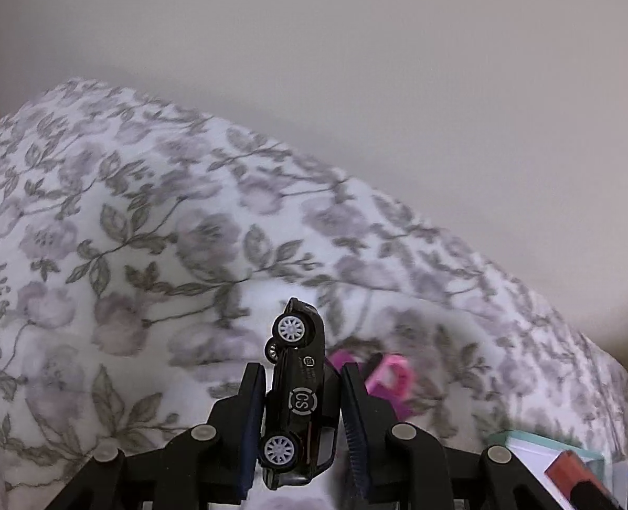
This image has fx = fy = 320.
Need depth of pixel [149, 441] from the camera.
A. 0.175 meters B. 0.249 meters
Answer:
A. 0.175 meters
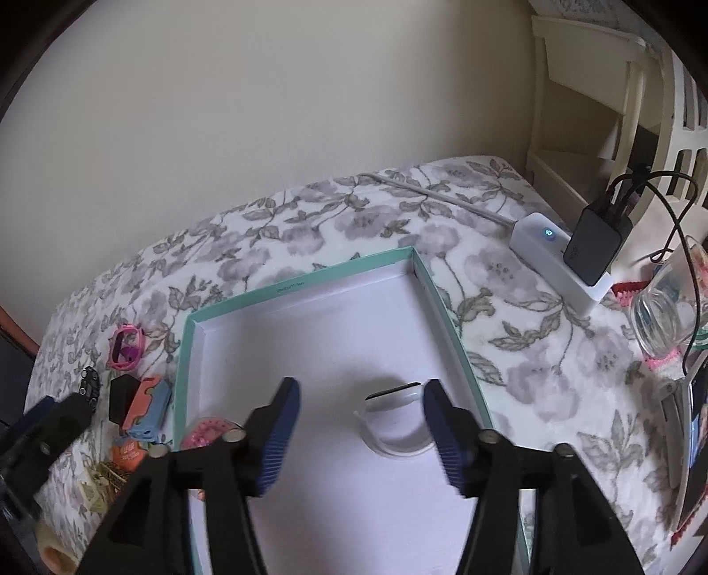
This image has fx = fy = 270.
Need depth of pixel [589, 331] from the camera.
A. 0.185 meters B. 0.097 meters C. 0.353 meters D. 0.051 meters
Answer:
A. 0.185 meters
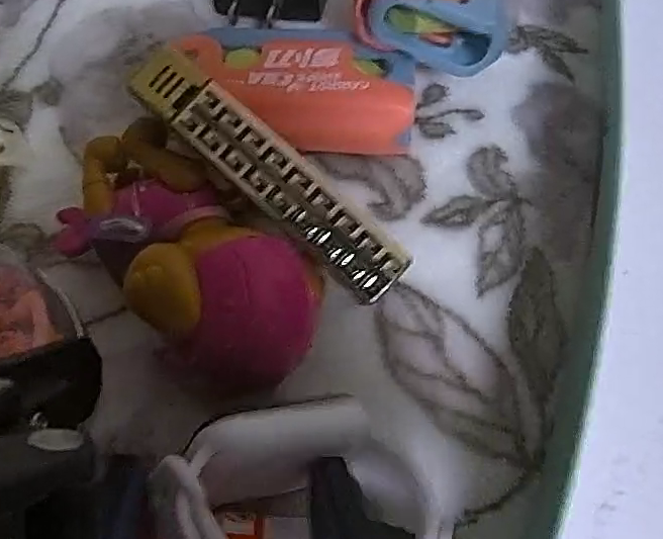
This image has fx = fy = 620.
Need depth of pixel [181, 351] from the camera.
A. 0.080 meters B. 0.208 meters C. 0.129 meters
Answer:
C. 0.129 meters
